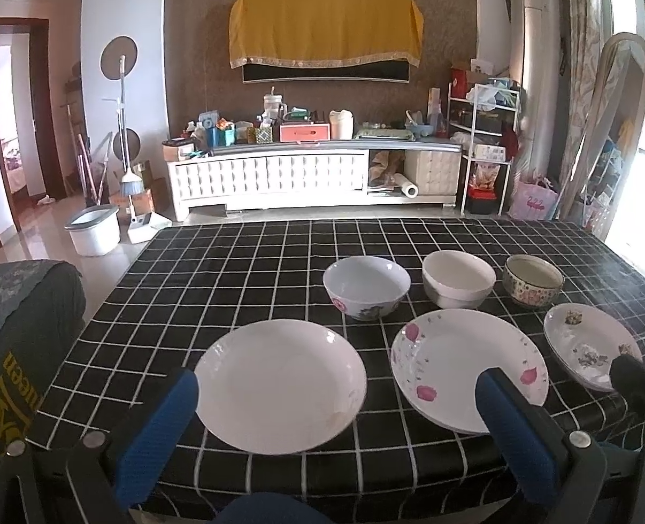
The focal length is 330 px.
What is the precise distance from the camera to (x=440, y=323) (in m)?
0.401

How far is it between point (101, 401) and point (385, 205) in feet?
6.263

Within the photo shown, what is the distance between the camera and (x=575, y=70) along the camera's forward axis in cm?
138.4

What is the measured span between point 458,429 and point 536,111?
2170mm

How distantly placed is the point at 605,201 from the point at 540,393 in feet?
8.866

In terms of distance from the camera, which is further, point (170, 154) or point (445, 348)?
point (170, 154)

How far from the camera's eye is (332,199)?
6.361 feet

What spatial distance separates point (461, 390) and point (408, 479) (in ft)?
0.409

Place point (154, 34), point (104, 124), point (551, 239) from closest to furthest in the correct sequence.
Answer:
point (551, 239) → point (154, 34) → point (104, 124)

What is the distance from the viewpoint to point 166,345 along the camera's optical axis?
0.405 meters

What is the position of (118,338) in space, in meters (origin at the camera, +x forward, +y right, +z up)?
(0.408, -0.303, -0.110)

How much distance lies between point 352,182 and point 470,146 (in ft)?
2.509

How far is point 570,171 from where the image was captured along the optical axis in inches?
67.28

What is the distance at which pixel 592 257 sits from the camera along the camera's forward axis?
1.963 ft

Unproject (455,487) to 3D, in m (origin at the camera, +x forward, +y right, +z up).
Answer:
(0.253, 0.133, -0.227)

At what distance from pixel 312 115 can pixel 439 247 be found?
157.0 cm

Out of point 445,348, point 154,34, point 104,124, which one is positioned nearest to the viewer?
point 445,348

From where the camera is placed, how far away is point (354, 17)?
1601mm

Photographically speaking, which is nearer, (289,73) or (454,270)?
(454,270)

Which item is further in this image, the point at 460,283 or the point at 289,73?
the point at 289,73

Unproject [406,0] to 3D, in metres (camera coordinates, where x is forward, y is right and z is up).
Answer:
(1.540, 0.509, 1.672)

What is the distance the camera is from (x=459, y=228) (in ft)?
2.355

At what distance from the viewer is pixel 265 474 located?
0.254 metres
